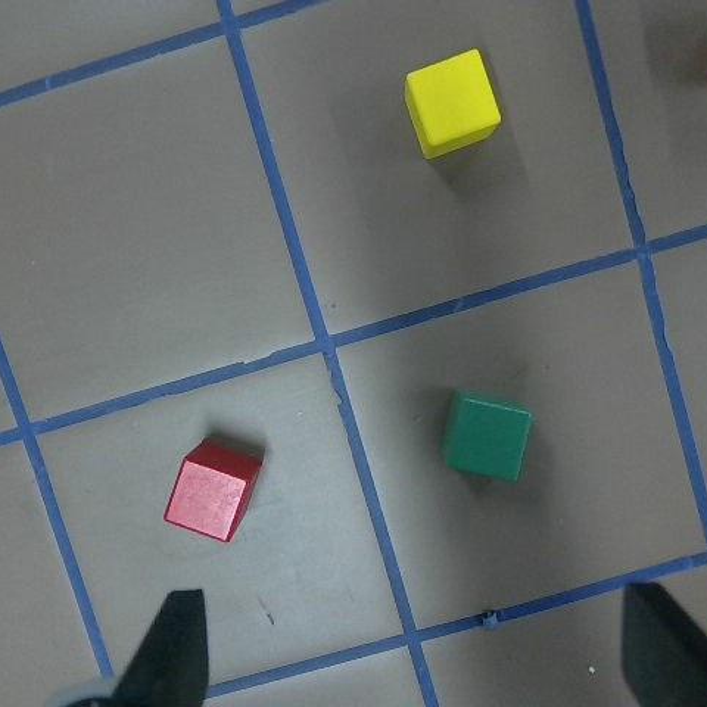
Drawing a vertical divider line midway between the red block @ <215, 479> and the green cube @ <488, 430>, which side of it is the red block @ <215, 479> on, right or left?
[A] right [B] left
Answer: B
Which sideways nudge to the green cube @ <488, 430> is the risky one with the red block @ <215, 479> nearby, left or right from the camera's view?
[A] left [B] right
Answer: A
